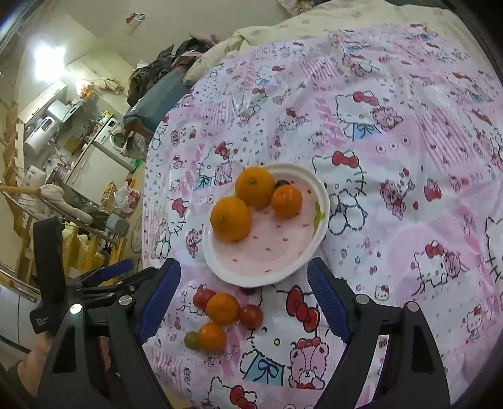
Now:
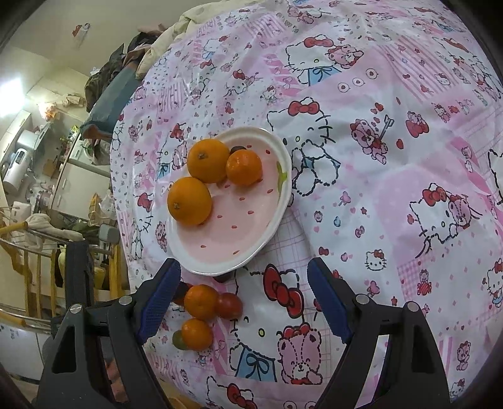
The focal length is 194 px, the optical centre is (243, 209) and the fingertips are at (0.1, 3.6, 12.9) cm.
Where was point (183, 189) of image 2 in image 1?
[230, 207]
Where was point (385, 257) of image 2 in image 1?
[390, 291]
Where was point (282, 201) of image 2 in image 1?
[318, 236]
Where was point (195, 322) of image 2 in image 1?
[213, 326]
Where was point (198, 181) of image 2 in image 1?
[243, 202]
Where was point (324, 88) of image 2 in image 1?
[365, 146]
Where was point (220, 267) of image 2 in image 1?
[249, 281]
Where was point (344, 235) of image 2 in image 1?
[361, 271]
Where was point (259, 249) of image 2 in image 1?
[291, 272]
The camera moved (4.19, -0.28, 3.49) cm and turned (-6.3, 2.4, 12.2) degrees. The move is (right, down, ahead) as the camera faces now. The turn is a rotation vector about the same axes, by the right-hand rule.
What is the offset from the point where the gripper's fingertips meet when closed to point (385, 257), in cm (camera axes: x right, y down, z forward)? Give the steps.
Match in image 1: (390, 291)
Lens distortion: too large to triangulate
Depth ~ 11.5 cm
Right of the camera ~ 10.8 cm
Down from the camera ~ 3.6 cm
From the fingertips = (right, down, depth) - fingertips = (10.8, 3.6, 11.5) - (0.1, 3.6, 12.9) = (10.7, 0.0, -1.4) cm
Is that point where the fingertips would close? no
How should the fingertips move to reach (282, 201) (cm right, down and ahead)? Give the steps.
Match in image 1: (318, 236)
Lens distortion: too large to triangulate
Depth ~ 18.0 cm
Right of the camera = (x - centre x) * depth / focal length = (282 - 243) * 18.0 / 194 = 3.6 cm
Down from the camera = (y - centre y) * depth / focal length = (201 - 209) * 18.0 / 194 = -0.7 cm
From the fingertips = (right, down, depth) - fingertips = (3.6, -0.7, 18.0) - (0.1, 3.6, 12.9) = (3.5, -4.3, 5.1) cm
Is that point where the fingertips would close? no
